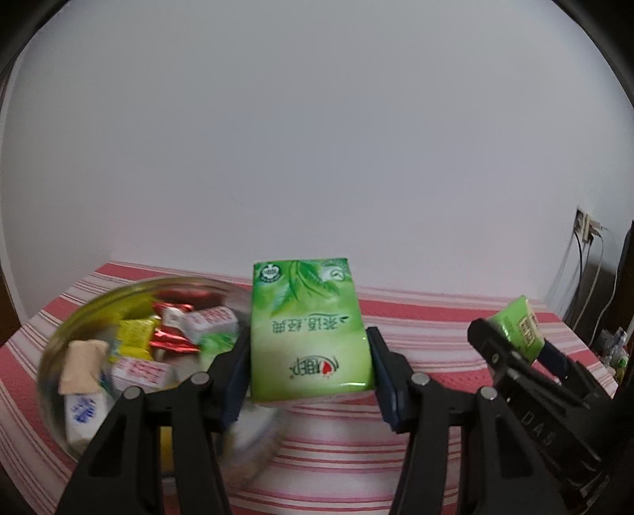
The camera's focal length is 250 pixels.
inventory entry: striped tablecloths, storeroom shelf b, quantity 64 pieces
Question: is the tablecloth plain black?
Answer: no, it's striped in red, pink and white.

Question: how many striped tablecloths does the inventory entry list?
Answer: the entry lists 64 pieces.

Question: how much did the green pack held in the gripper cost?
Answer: i can't tell the price from this photo.

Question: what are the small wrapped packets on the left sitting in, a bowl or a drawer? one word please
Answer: bowl

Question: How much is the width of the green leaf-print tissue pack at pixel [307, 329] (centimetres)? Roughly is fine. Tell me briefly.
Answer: The green leaf-print tissue pack at pixel [307, 329]: about 5 cm.

